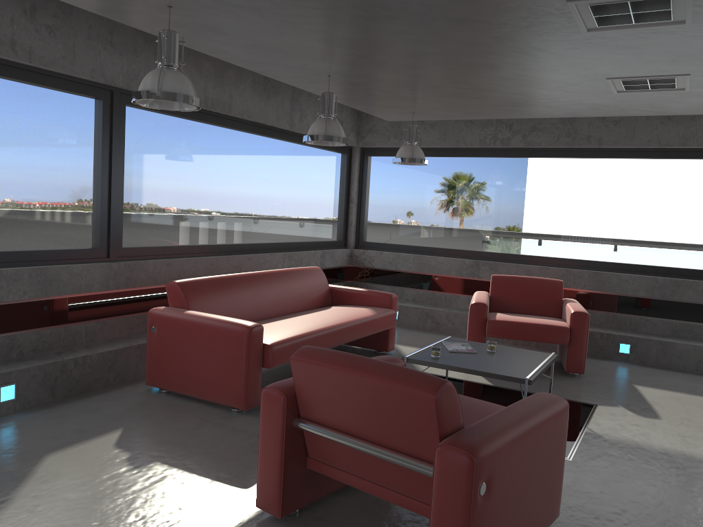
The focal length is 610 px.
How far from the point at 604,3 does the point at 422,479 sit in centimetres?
248

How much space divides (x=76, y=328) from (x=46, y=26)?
2334 millimetres

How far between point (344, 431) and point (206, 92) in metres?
4.33

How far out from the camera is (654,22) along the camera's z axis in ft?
10.9

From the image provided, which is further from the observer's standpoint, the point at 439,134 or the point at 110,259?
the point at 439,134

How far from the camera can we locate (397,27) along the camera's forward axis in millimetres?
3661

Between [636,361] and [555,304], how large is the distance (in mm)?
1134

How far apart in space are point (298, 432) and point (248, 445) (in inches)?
42.2

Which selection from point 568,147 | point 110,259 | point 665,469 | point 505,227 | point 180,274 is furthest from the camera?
point 505,227

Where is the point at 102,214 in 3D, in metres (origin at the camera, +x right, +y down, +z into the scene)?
(-2.13, -0.42, 5.21)

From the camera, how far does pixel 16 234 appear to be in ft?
15.1

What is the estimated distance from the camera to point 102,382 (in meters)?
4.86

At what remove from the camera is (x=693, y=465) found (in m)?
3.98

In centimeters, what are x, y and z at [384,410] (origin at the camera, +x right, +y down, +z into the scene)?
(14, 62, 256)

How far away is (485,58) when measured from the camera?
4.25 m

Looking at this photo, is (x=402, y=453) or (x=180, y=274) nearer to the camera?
(x=402, y=453)

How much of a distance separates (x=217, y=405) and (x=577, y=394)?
3.17 metres

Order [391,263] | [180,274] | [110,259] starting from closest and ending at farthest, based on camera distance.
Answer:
[110,259] < [180,274] < [391,263]

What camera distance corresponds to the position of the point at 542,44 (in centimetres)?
384

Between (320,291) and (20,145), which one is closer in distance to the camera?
(20,145)

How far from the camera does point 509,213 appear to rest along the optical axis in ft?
26.3

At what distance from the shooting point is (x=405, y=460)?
2517 mm

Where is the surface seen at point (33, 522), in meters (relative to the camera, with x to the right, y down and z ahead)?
(-1.48, 1.21, 2.84)
